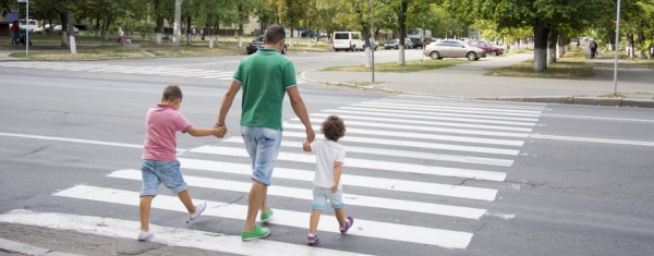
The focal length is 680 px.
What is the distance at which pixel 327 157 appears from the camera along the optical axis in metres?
5.61

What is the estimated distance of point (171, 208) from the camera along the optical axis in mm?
6777

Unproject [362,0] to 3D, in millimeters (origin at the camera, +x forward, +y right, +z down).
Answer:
(33125, 1725, -6210)

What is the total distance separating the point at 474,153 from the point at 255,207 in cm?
518

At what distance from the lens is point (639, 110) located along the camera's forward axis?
56.2ft

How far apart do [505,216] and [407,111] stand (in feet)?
29.4

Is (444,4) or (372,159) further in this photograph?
(444,4)

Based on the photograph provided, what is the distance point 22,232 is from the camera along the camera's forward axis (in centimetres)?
592

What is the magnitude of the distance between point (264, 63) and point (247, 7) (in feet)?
189

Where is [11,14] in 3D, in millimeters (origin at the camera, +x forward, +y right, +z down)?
(44688, -20730, -7447)

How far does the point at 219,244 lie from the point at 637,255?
134 inches

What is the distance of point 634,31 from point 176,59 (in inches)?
1395

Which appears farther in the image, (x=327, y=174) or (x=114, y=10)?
(x=114, y=10)

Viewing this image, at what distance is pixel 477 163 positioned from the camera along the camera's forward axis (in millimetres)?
9188

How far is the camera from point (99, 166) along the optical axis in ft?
28.8

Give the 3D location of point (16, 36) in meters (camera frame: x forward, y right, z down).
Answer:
(47.88, -21.83, -6.44)

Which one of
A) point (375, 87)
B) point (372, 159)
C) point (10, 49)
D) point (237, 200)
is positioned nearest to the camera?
point (237, 200)

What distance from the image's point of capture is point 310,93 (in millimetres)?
19797

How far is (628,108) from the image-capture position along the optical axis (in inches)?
698

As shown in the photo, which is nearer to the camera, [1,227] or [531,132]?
[1,227]

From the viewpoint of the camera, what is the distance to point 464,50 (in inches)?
2019

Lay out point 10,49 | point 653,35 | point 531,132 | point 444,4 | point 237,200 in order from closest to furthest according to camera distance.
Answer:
point 237,200, point 531,132, point 444,4, point 10,49, point 653,35

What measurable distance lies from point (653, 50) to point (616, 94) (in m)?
37.7
